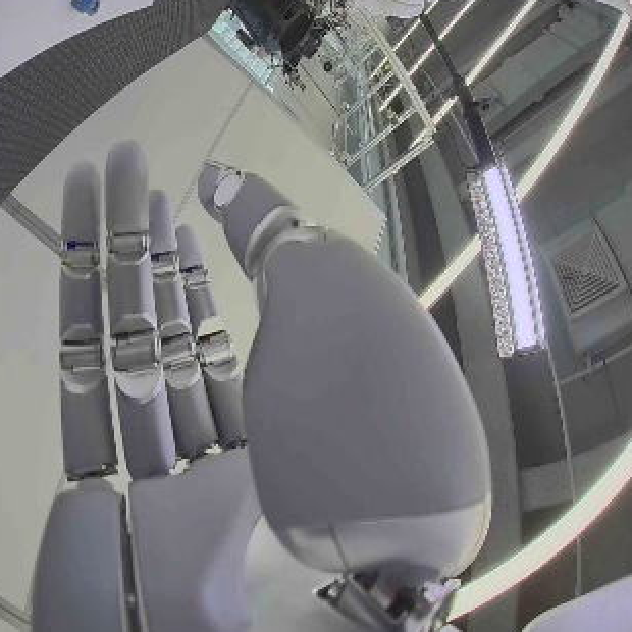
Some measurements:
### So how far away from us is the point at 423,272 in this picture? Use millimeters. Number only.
2143

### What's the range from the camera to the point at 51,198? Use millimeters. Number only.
539

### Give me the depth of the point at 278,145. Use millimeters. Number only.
914

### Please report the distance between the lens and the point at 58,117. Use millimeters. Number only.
185

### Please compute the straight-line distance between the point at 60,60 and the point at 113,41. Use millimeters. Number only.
98

